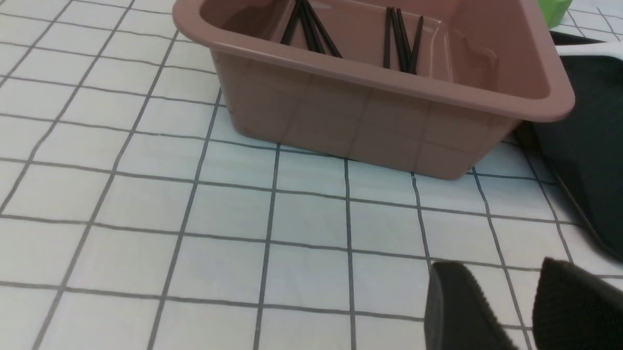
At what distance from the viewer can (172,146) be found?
29.5cm

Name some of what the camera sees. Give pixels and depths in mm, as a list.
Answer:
- box (350, 117): 271 mm

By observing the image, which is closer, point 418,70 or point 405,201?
point 405,201

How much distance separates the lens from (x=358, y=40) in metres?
0.429

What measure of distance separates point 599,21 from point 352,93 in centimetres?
44.7

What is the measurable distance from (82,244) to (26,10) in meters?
0.243

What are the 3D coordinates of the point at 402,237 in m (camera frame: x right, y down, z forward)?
(0.053, 0.037, 0.271)

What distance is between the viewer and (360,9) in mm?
471

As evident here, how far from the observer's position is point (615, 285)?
0.875 ft

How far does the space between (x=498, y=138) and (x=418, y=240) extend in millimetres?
74

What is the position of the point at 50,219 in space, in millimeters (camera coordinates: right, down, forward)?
(-135, 23, 246)

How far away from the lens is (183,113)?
31.8 centimetres

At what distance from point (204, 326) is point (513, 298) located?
16.3 centimetres

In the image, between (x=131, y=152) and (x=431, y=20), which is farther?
(x=431, y=20)

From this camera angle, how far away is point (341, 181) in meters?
0.295

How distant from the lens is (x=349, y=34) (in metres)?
0.432

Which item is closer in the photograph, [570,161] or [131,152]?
[131,152]

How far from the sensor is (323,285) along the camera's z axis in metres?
0.241
